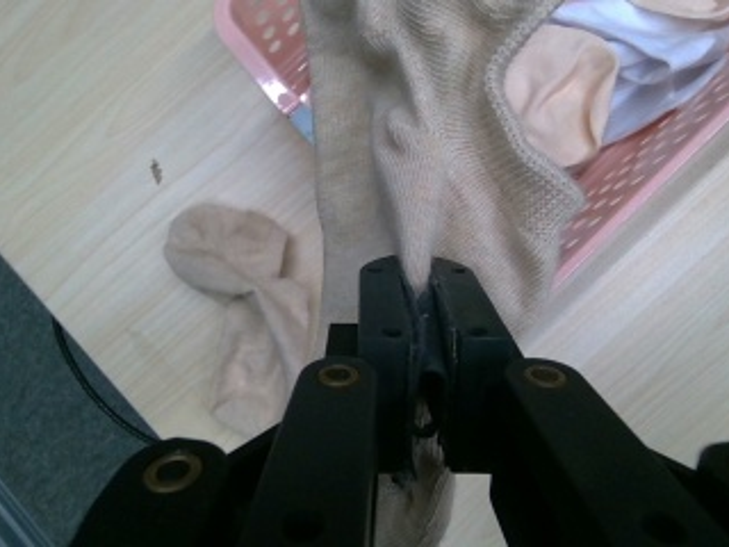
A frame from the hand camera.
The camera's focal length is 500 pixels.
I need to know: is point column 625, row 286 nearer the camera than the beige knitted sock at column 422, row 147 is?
no
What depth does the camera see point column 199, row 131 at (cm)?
31.8 cm
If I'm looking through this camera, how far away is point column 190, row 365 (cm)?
31.8 cm
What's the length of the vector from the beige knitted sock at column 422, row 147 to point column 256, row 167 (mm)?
221 mm
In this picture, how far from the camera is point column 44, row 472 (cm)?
96.3 cm
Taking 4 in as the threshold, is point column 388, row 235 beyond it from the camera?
yes
